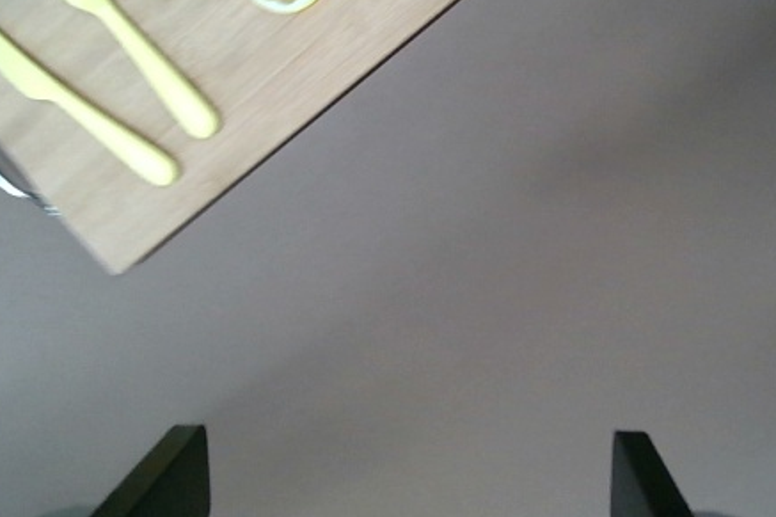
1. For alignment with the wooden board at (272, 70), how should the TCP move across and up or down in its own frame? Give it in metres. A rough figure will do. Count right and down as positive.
[-0.11, -0.11]
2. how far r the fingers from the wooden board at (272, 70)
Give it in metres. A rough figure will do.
0.33
